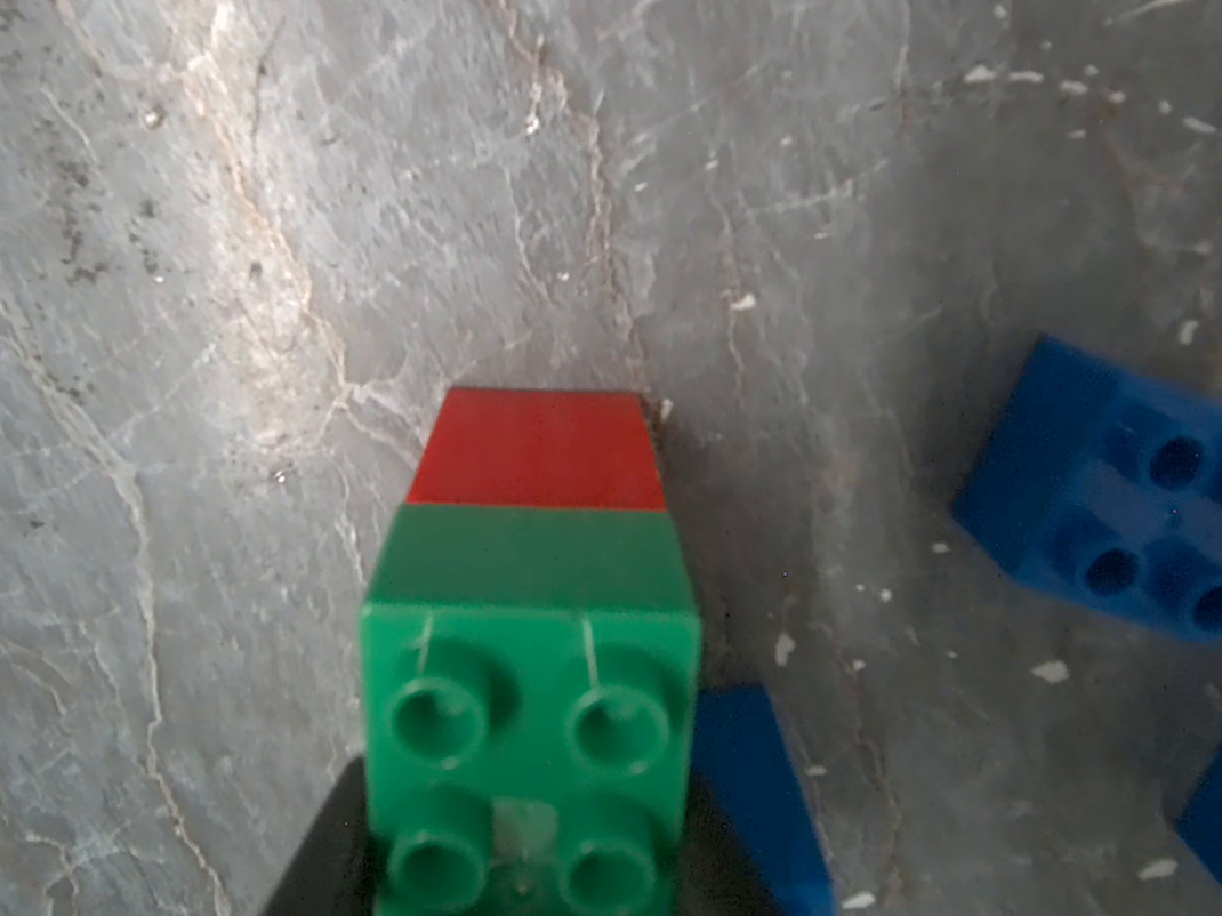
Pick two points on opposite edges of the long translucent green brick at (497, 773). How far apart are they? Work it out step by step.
Real span ≈ 3.0 cm
Edge pixels: (367, 769), (686, 779)
Span in the image = sqrt((686 - 367)^2 + (779 - 769)^2) = 319 px
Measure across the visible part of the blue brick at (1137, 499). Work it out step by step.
Real span ≈ 3.0 cm
Edge pixels: (1096, 608), (1180, 389)
Span in the image = sqrt((1180 - 1096)^2 + (608 - 389)^2) = 235 px
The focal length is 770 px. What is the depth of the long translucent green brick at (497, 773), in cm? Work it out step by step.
Distance from the camera = focal length * real span / span in the image = 770 * 3.0 / 319 = 7.2 cm
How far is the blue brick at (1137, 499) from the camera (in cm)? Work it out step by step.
Distance from the camera = focal length * real span / span in the image = 770 * 3.0 / 235 = 9.8 cm
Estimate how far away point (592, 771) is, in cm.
6.8
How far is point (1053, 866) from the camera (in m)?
0.149
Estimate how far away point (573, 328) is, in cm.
12.4
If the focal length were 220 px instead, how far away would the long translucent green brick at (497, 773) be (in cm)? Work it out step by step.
Distance from the camera = focal length * real span / span in the image = 220 * 3.0 / 319 = 2.1 cm
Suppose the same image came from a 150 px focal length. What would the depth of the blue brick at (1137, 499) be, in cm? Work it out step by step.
Distance from the camera = focal length * real span / span in the image = 150 * 3.0 / 235 = 1.9 cm
